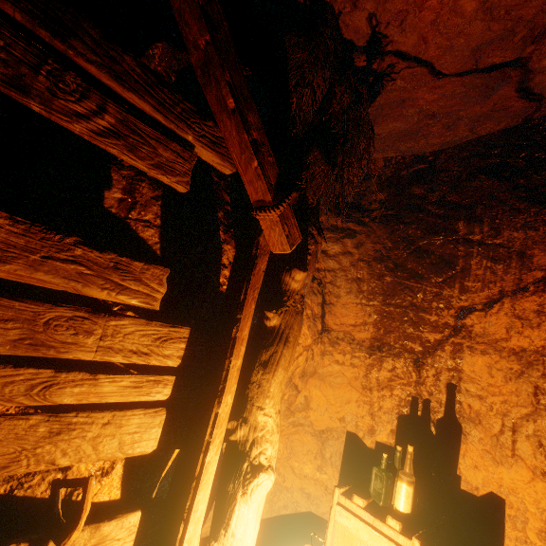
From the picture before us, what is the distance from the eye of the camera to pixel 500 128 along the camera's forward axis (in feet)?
10.1

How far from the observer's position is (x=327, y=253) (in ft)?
12.0

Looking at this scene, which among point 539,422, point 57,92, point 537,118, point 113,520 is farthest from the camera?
point 537,118

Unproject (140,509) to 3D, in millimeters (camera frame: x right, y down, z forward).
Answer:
(-737, 1313, 1672)

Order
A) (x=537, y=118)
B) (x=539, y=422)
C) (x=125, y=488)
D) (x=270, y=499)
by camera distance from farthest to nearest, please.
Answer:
(x=270, y=499), (x=537, y=118), (x=539, y=422), (x=125, y=488)

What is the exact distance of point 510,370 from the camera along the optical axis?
2.58m

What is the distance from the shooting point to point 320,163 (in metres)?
2.39

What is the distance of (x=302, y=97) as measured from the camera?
217cm

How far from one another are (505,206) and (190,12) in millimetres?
3117

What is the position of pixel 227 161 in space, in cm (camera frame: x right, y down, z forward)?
(-31, -74, 200)

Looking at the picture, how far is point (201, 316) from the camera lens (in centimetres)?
207

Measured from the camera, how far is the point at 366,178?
3970mm

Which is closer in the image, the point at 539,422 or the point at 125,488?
the point at 125,488

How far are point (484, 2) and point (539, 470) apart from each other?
10.6ft

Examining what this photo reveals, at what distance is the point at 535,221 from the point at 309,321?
88.3 inches

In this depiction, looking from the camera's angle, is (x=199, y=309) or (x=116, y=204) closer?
(x=116, y=204)

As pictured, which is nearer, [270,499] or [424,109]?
[424,109]

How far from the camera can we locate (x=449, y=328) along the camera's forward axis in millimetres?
3029

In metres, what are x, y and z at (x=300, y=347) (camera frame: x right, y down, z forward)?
(0.28, 0.77, 3.18)

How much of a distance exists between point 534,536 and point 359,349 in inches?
71.1

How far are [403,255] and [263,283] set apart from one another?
1973 mm

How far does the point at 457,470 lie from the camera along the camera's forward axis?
2727 millimetres

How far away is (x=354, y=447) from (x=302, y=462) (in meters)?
0.62
